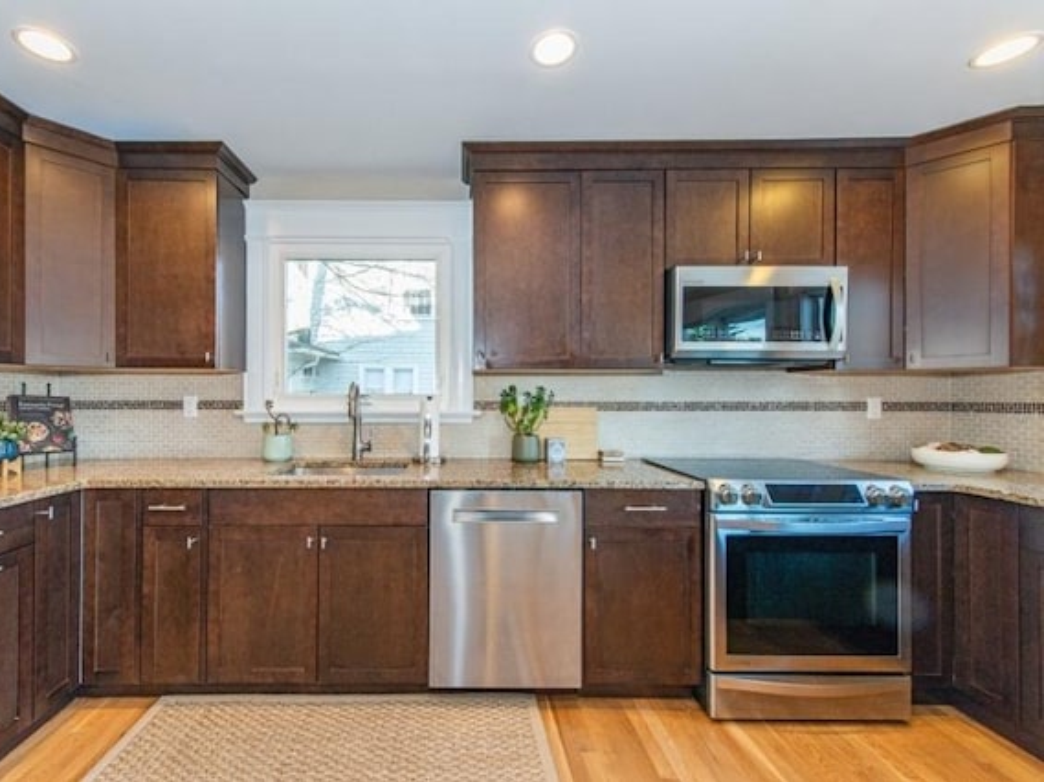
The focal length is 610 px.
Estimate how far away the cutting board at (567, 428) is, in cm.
310.4
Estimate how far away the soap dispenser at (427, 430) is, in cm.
296.3
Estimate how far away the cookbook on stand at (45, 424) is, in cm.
277.7
